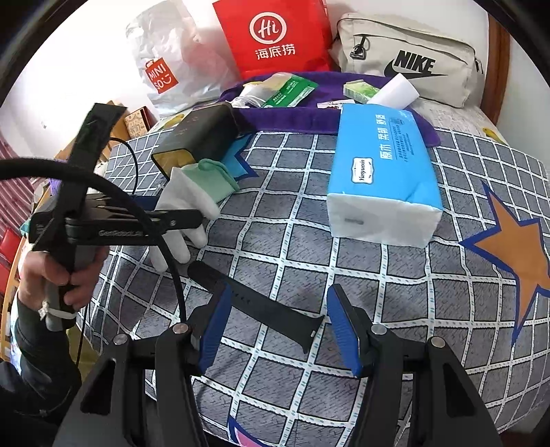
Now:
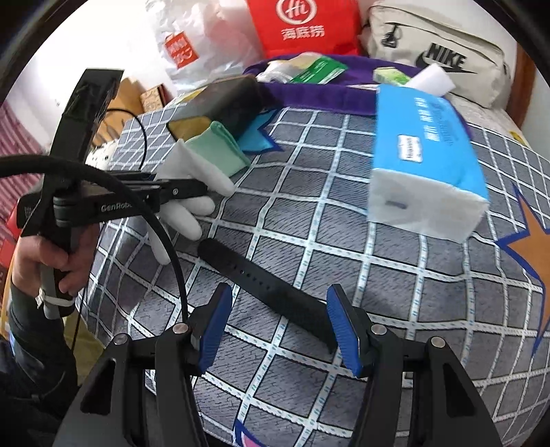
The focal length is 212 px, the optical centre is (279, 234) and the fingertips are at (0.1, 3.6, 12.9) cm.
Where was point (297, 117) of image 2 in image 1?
[270, 140]
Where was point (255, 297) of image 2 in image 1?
[238, 309]
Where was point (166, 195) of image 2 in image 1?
[165, 226]
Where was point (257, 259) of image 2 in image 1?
[238, 277]
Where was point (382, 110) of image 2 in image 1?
[342, 133]
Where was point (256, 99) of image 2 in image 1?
[232, 126]
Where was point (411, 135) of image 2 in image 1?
[364, 157]
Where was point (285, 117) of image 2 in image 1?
[259, 141]
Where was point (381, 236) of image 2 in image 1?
[344, 249]
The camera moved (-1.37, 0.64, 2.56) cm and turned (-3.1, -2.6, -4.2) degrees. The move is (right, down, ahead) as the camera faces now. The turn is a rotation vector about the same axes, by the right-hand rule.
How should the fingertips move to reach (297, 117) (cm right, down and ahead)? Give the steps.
In image 1: (270, 140)
Lens distortion: too large to triangulate
Depth ≈ 24.6 cm
Right of the camera ≈ 2.3 cm
Down from the camera ≈ -15.3 cm
Offset = (right, down, depth) - fingertips = (2.3, -15.3, 24.6) - (0.1, 3.6, 12.9) = (2.2, -18.9, 11.7) cm
Between the fingers? no
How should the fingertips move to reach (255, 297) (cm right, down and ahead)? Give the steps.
In image 1: (238, 309)
Lens distortion: too large to triangulate
Depth ≈ 14.5 cm
Right of the camera ≈ -1.7 cm
Down from the camera ≈ 4.5 cm
Offset = (right, down, depth) - fingertips = (-1.7, 4.5, 14.5) - (0.1, 3.6, 12.9) = (-1.8, 0.9, 1.6) cm
Between the fingers? maybe
